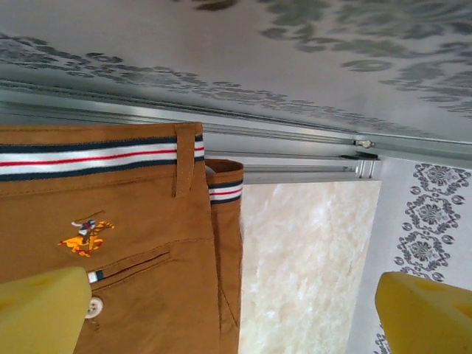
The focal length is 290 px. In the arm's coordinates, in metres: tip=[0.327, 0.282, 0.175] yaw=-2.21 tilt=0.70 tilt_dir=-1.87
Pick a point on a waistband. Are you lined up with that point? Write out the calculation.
Waistband: pixel (88, 156)
Where the gripper would land if lowered vertically: (111, 193)
Offset right in the picture ~ -0.012 m
Offset up in the picture ~ 0.026 m
Picture right, in the arm's axes = (cos(yaw), sin(yaw)) = (cos(-2.21), sin(-2.21)) = (-0.597, -0.803)
Picture up, in the arm's axes = (-sin(yaw), cos(yaw)) = (0.803, -0.597)
Move = offset right * picture right + offset up * picture up = -0.012 * (-0.597, -0.803) + 0.026 * (0.803, -0.597) = (0.028, -0.006) m
Target = tip + move = (0.327, 0.282) + (0.028, -0.006) = (0.355, 0.276) m
Distance to move = sqrt(0.028**2 + (-0.006)**2) = 0.029 m
Lined up (within 0.02 m)? 0.029 >= 0.02, so no
